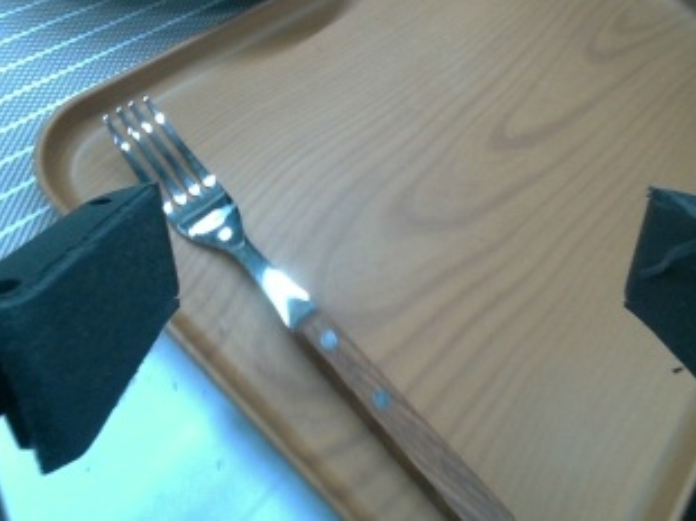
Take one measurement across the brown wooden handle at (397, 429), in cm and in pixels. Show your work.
True size: about 1.6 cm
Edge pixels: (384, 442), (417, 411)
Size in the image = sqrt((417 - 384)^2 + (442 - 411)^2) = 45 px
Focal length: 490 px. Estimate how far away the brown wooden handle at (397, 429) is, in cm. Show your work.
Distance from the camera = focal length * true size / size in the image = 490 * 1.6 / 45 = 17.4 cm
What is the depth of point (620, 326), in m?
0.212
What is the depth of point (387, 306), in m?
0.190
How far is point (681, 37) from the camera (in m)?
0.309
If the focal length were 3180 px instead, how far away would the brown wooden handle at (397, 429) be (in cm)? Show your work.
Distance from the camera = focal length * true size / size in the image = 3180 * 1.6 / 45 = 113.1 cm
